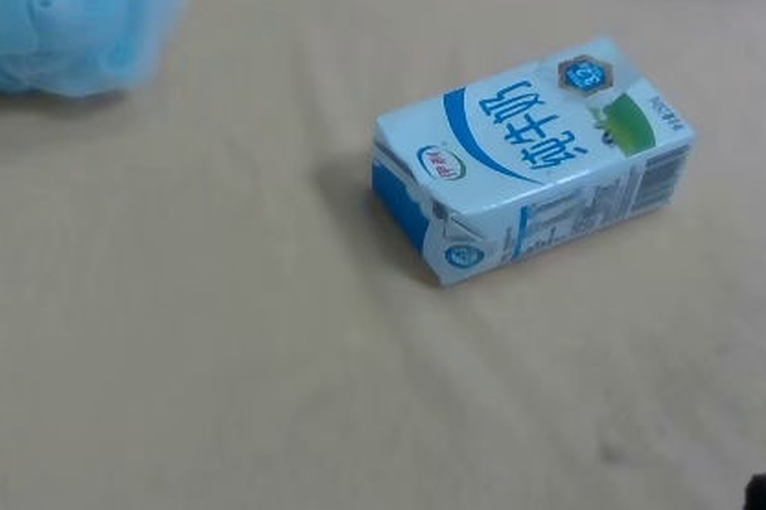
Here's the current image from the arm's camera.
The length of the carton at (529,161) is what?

11.4 cm.

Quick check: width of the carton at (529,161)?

7.2 cm.

